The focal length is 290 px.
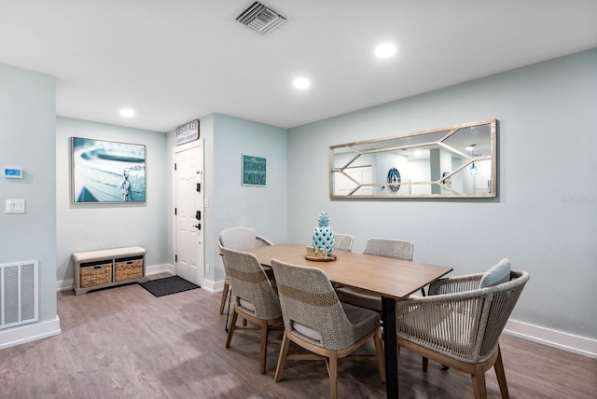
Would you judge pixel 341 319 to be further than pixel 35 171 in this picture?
No

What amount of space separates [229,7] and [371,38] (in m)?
1.03

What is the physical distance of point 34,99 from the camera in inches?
104

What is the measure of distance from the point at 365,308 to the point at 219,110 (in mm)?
3025

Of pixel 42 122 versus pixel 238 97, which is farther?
pixel 238 97

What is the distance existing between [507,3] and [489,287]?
1.69 metres

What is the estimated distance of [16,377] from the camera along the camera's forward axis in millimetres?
2078

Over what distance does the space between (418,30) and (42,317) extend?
12.9 ft

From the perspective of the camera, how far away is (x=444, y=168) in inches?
121

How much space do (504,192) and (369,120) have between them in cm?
172

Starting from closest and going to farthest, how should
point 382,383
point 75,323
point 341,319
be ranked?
point 341,319, point 382,383, point 75,323

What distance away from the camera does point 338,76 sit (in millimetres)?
2834

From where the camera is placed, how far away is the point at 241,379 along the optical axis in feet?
6.68

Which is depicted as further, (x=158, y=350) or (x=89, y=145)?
(x=89, y=145)

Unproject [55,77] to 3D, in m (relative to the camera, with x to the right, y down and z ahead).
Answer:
(-2.31, -1.16, 2.78)

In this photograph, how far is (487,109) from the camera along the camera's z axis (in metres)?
2.81

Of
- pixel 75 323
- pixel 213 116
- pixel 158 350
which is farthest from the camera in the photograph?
pixel 213 116

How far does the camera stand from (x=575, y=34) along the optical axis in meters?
2.12

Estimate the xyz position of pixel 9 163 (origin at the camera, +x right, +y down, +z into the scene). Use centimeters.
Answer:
(-248, -31, 252)

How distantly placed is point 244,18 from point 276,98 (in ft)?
4.99

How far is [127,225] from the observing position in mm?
4680

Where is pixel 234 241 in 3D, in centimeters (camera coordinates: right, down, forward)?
(-70, 46, 319)

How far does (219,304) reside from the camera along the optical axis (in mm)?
3504
